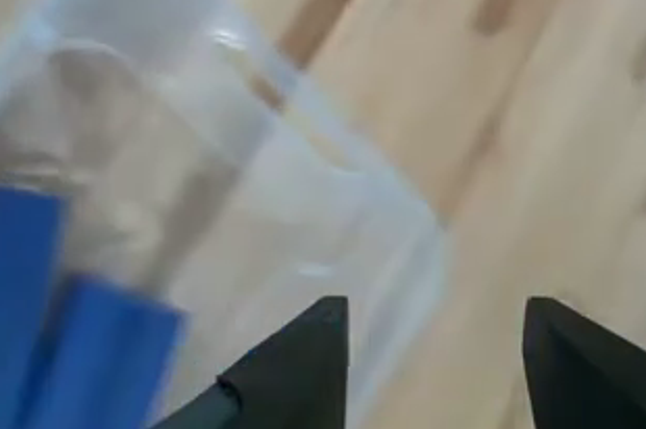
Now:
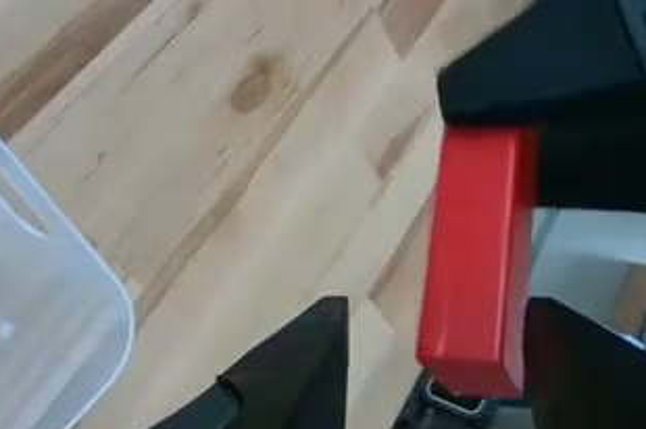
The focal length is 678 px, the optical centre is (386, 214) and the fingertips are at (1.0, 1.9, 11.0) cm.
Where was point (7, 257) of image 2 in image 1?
[315, 199]
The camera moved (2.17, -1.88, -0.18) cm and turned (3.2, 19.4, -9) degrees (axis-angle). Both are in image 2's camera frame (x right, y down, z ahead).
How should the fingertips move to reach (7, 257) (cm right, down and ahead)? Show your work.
Match in image 1: (315, 199)
Lens distortion: too large to triangulate
Depth by eye ~ 26.1 cm
Right of the camera = (x - centre x) * depth / focal length = (7 - 386) * 26.1 / 678 = -14.6 cm
Down from the camera = (y - centre y) * depth / focal length = (257 - 214) * 26.1 / 678 = 1.7 cm
From the fingertips = (right, down, depth) - fingertips = (-14.6, 1.7, 26.1) - (1.0, 1.9, 11.0) = (-15.6, -0.2, 15.1) cm
Is that point where the fingertips would close? no
